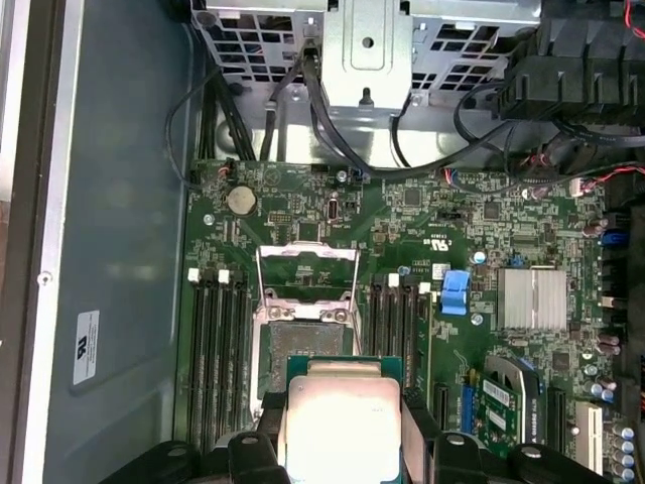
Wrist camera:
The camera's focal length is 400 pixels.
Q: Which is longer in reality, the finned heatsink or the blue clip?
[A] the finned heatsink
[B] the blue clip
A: [A]
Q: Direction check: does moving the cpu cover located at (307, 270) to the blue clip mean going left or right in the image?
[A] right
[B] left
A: [A]
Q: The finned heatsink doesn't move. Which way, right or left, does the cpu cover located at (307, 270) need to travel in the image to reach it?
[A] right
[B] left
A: [A]
